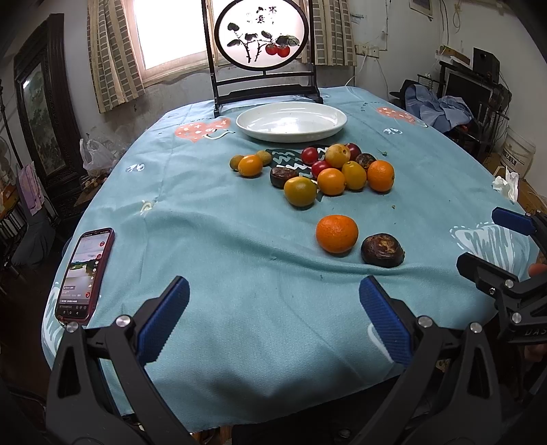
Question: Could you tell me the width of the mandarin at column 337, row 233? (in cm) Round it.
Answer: Somewhere near 4 cm.

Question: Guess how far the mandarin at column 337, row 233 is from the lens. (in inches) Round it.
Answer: 8 in, roughly.

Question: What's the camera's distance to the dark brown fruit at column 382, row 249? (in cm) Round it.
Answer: Roughly 18 cm.

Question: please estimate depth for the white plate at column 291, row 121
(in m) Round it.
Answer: Roughly 0.49 m from the viewpoint.

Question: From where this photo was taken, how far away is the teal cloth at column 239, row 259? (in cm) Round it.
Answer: The teal cloth at column 239, row 259 sits about 21 cm away.

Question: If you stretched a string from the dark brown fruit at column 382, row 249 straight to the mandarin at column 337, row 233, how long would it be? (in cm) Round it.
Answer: Roughly 5 cm.

